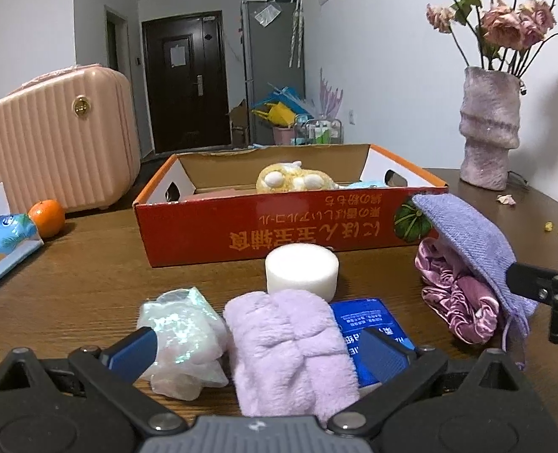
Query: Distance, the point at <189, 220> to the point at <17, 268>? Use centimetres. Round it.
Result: Approx. 27 centimetres
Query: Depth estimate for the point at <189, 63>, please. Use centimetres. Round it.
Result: Approx. 411 centimetres
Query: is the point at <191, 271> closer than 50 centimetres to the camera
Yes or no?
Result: Yes
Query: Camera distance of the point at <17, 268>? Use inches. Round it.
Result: Approx. 12 inches
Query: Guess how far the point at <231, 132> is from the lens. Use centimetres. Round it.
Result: Approx. 459 centimetres
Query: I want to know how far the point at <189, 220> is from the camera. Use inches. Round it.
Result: Approx. 11 inches
